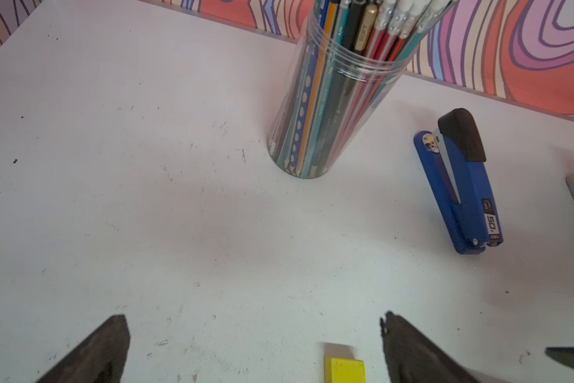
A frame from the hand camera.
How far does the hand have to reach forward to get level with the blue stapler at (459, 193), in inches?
7.5
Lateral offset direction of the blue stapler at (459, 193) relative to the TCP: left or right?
right
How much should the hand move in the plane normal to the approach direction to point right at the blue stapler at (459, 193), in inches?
8.9 to the right, 2.1 down
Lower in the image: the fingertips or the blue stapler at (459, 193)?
the fingertips
